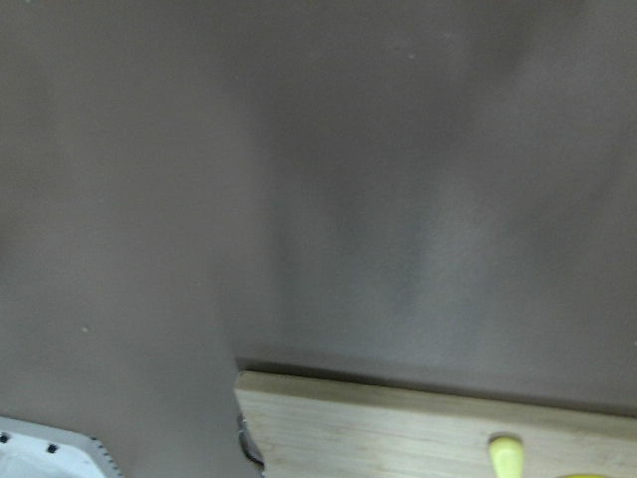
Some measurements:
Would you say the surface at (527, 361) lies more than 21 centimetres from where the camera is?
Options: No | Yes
Yes
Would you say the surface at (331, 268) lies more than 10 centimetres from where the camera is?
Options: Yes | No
Yes
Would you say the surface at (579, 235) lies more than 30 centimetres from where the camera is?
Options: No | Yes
No
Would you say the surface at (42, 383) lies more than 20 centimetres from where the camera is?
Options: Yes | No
Yes
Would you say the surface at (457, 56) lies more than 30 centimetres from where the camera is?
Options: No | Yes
No
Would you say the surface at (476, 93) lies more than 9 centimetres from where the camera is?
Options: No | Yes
Yes
